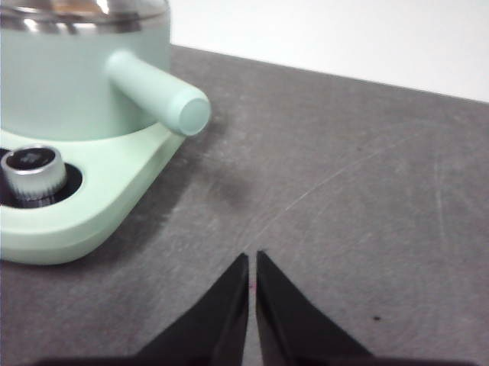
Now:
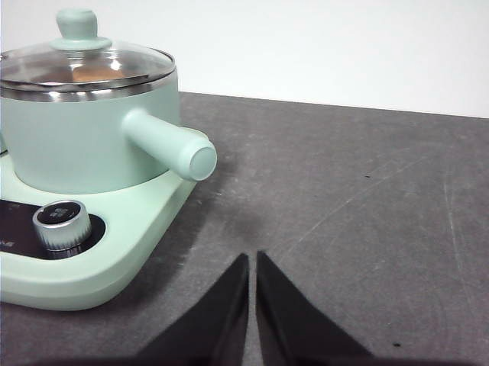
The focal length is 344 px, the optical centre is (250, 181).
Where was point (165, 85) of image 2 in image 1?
[156, 26]
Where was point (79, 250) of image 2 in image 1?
[52, 201]
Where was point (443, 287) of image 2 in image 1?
[426, 264]
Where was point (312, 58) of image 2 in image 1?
[313, 20]
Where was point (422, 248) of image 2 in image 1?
[408, 225]
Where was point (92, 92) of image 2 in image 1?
[74, 25]
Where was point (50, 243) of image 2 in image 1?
[19, 191]
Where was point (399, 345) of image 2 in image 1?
[380, 319]
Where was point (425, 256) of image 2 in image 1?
[411, 233]
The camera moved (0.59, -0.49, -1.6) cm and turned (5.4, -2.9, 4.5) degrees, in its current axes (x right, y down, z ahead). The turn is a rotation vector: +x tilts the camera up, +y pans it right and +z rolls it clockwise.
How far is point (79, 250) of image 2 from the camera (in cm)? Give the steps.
In image 1: (52, 201)
Lens distortion: small
With the camera's turn undone = (52, 201) rotated by (-5.4, 2.9, -4.5) degrees = (76, 247)
Disparity in x = 76 - 79 = -3 px, too small to triangulate
Estimated depth ≈ 23.1 cm
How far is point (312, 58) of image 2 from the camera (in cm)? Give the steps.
In image 1: (313, 20)
Lens distortion: small
With the camera's turn undone = (313, 20) rotated by (-5.4, 2.9, -4.5) degrees = (317, 52)
Disparity in y = 52 - 58 = -6 px, too small to triangulate
Estimated depth ≈ 65.9 cm
